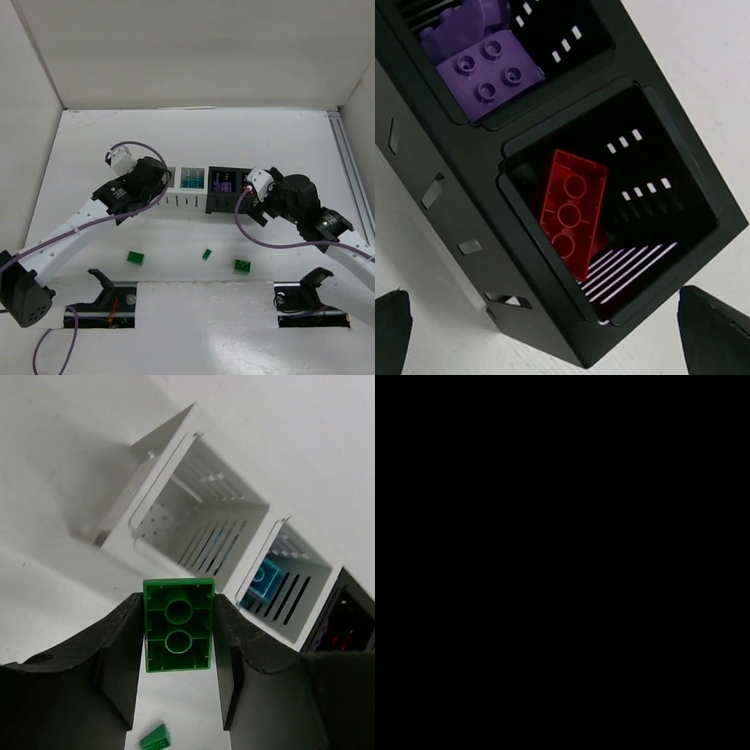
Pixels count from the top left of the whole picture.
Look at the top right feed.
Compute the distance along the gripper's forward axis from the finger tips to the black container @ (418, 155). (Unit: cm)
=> 7.3 centimeters
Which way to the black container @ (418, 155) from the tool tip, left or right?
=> Left
